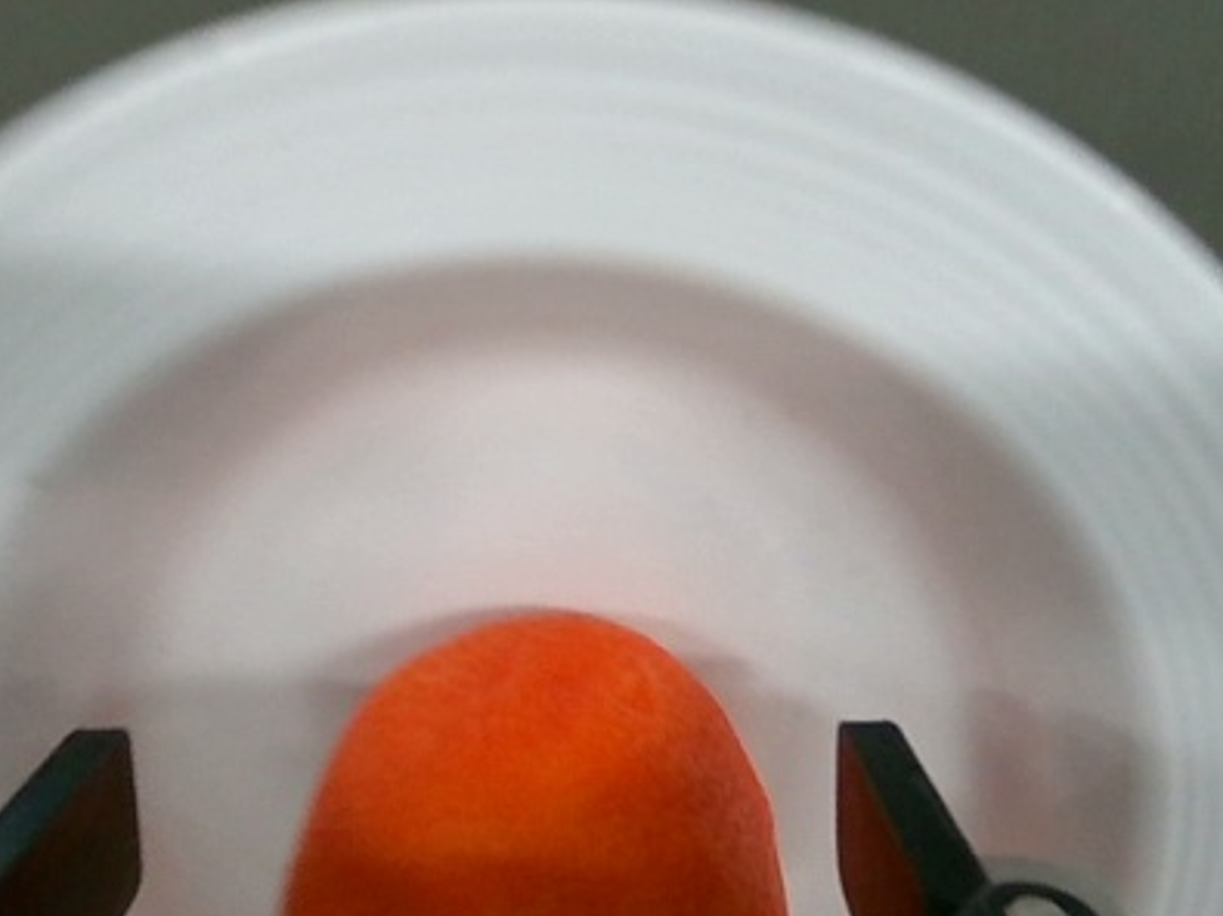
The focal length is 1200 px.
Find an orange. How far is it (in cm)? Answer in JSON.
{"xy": [540, 886], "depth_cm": 12.8}
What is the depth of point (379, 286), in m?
0.149
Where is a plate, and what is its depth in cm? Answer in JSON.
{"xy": [382, 320], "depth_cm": 15.4}
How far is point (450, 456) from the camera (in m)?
0.167
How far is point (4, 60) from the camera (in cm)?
16.6
